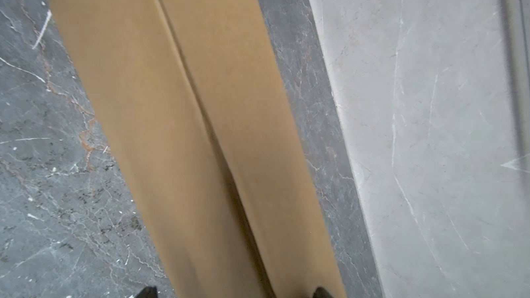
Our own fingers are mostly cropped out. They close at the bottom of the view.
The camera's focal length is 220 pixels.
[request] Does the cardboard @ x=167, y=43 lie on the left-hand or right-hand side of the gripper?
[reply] Left, judging by the image.
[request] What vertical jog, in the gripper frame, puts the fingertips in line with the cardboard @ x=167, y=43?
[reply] Move the gripper 90 mm up.
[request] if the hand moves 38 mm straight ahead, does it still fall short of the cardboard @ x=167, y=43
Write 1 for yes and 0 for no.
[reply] 0
